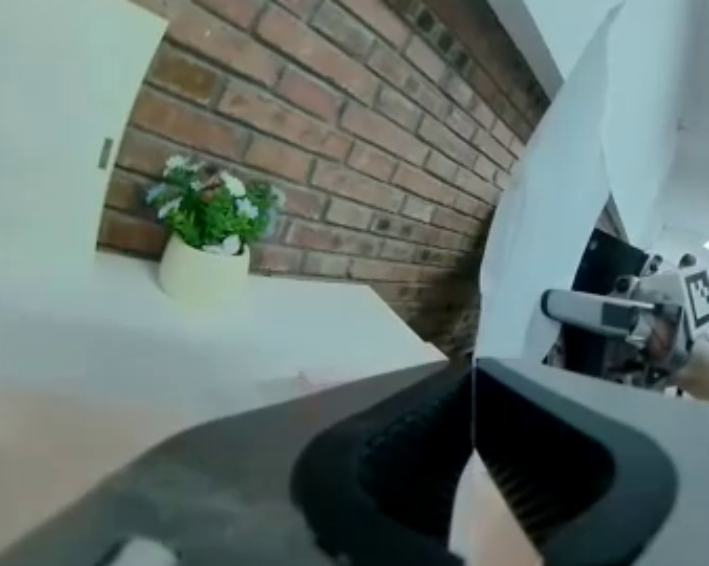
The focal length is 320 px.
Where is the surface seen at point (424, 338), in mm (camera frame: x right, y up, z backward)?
(235, -198, -1110)

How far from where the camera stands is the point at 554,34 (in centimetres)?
42.7

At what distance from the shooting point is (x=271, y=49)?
15.50 inches

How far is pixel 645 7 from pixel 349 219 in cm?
131.4

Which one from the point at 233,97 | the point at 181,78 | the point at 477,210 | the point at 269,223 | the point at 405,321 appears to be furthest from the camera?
the point at 405,321

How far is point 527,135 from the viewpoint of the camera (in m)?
0.805

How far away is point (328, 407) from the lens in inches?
3.52

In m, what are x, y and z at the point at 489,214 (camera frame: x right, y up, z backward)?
(0.424, 0.208, -0.928)

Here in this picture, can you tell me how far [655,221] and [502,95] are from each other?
14.518 feet

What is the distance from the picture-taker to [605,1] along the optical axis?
1.376 feet

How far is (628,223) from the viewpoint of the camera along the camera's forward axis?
6.388 ft

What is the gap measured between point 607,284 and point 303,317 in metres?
1.690

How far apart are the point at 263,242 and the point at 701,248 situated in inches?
203.12

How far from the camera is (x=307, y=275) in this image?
2.234 ft

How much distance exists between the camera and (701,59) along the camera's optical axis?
1.130 meters

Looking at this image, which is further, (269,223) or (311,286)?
(311,286)

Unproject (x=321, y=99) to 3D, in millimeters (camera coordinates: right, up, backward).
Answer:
(-69, 293, -476)

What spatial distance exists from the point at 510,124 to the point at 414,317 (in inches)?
26.08

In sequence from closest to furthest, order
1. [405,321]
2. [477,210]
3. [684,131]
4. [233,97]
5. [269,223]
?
[233,97], [269,223], [477,210], [405,321], [684,131]

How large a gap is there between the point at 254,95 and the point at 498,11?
1.633ft

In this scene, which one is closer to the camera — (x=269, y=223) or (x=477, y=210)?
(x=269, y=223)

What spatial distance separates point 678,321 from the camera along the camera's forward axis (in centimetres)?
18.3

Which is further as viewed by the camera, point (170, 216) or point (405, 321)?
point (405, 321)
